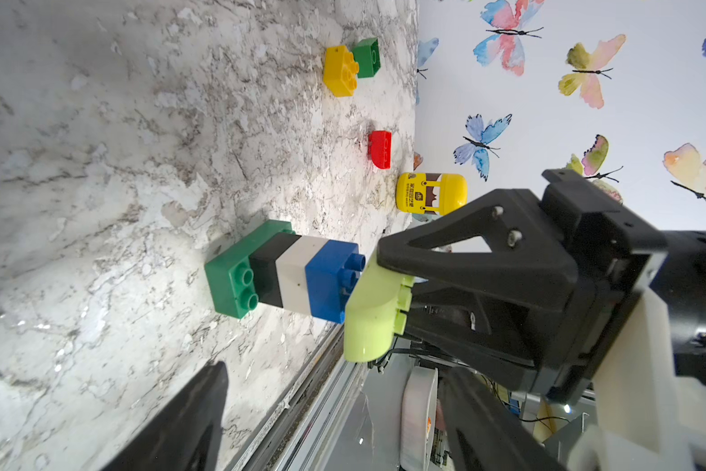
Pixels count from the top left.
- lateral correction for the green brick at pixel (227, 269): 5.7 centimeters to the left
- forward gap from the gripper tips along the gripper's pointing direction to the green brick at pixel (227, 269): 7.1 centimeters
